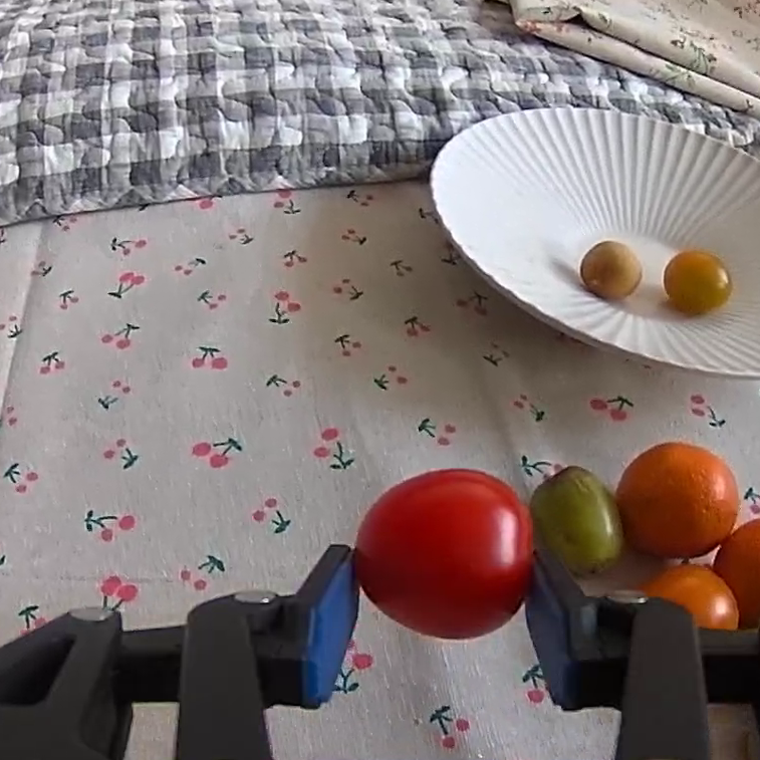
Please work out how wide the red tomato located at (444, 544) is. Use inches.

1.4 in

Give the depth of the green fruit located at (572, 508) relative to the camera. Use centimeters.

23.3 cm

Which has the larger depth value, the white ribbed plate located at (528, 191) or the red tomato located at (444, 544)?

The white ribbed plate

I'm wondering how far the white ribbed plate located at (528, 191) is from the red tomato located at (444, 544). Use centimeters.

26.5 cm

